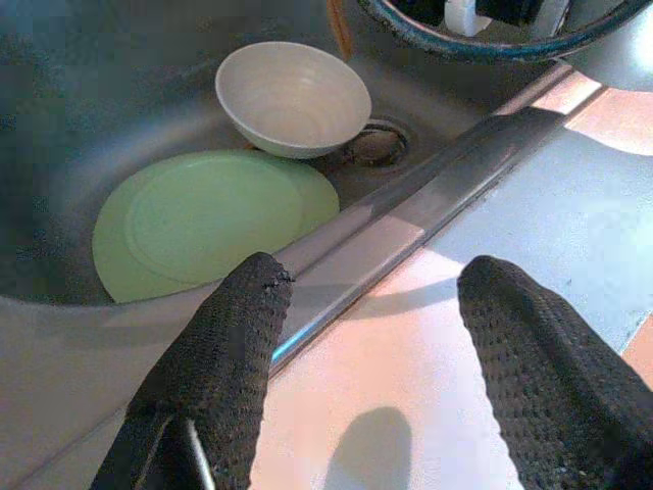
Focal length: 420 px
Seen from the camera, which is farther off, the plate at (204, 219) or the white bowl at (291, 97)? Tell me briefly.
My answer is the white bowl.
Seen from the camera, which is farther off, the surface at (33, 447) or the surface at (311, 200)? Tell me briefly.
My answer is the surface at (311, 200).
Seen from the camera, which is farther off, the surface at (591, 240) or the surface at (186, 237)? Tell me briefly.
My answer is the surface at (186, 237).
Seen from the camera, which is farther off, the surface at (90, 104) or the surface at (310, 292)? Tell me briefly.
My answer is the surface at (90, 104).
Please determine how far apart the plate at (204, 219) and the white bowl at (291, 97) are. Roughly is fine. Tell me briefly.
My estimate is 164 mm.
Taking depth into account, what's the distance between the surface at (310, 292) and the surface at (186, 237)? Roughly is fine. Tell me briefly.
244 mm or so.
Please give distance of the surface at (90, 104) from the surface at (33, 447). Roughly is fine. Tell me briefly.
That's roughly 371 mm.
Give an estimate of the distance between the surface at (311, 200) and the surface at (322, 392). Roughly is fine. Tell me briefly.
Straight line: 275 mm.
